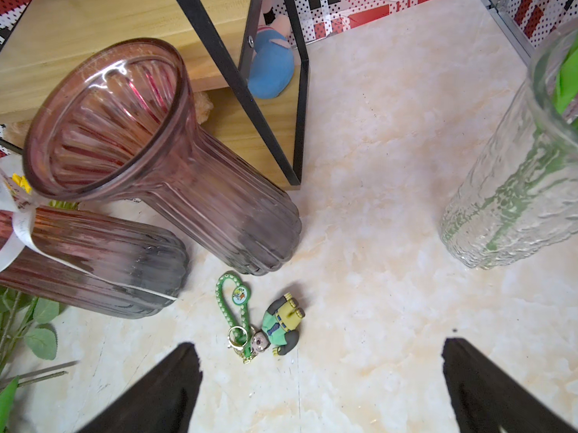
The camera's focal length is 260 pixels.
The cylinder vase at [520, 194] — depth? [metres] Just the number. 0.131
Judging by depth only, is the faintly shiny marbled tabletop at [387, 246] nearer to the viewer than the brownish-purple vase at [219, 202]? no
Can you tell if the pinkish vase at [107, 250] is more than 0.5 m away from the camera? no
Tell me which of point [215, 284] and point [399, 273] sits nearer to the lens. point [399, 273]
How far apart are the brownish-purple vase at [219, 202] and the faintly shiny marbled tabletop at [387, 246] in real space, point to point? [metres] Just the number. 0.188
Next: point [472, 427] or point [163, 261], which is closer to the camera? point [472, 427]
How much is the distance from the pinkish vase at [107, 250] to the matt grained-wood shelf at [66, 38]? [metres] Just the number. 0.199
